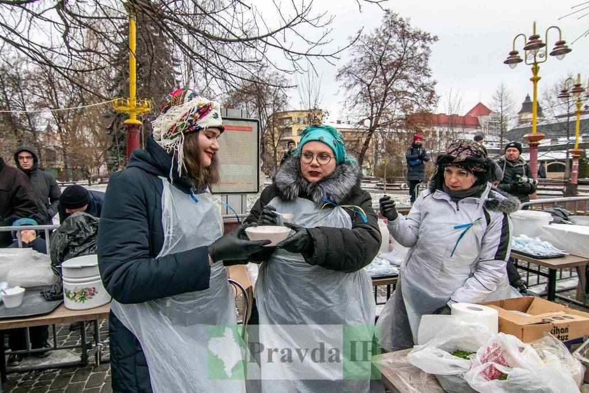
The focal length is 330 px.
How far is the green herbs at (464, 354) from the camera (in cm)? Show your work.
Opposite edges: (451, 353), (473, 356)
Physical size ≈ 10.1 cm
Size in the image = √((473 - 451)² + (356 - 353)²) = 22 px
Depth = focal length × physical size / size in the image = 330 × 10.1 / 22 = 151.5 cm
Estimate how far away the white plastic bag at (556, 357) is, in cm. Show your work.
Opposite edges: (534, 340), (580, 386)
Physical size ≈ 27.5 cm
Size in the image = √((580 - 534)² + (386 - 340)²) = 65 px
Depth = focal length × physical size / size in the image = 330 × 27.5 / 65 = 139.6 cm
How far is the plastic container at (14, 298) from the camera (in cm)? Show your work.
Opposite edges: (1, 297), (23, 297)
Physical size ≈ 14.5 cm
Size in the image = 23 - 1 = 22 px
Depth = focal length × physical size / size in the image = 330 × 14.5 / 22 = 217.5 cm
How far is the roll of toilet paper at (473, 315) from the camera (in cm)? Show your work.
Opposite edges: (450, 305), (498, 325)
Physical size ≈ 25.3 cm
Size in the image = √((498 - 450)² + (325 - 305)²) = 52 px
Depth = focal length × physical size / size in the image = 330 × 25.3 / 52 = 160.6 cm
